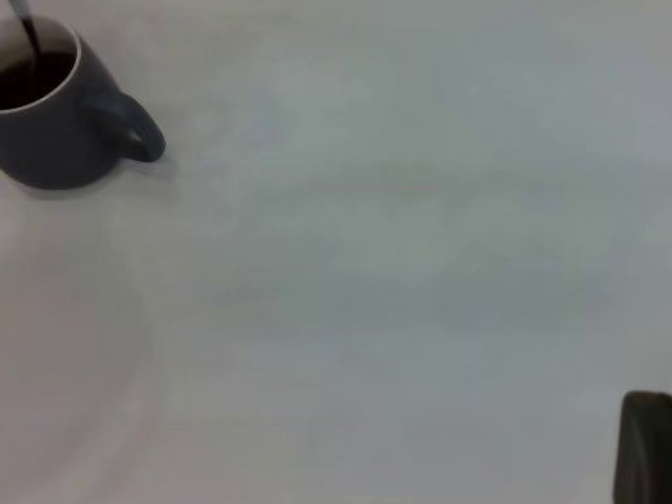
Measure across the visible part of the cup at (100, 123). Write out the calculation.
Physical size ≈ 9.0 cm
Opposite edges: (35, 100), (164, 146)
Apparent size = √((164 − 35)² + (146 − 100)²) = 137 px
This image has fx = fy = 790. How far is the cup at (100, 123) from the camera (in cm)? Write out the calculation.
Distance = focal length × physical size ÷ apparent size = 790 × 9.0 ÷ 137 = 51.9 cm
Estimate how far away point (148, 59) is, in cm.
60.7
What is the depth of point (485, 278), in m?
0.52
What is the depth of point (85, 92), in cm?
51.1
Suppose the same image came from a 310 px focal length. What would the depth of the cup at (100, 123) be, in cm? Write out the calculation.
Distance = focal length × physical size ÷ apparent size = 310 × 9.0 ÷ 137 = 20.4 cm
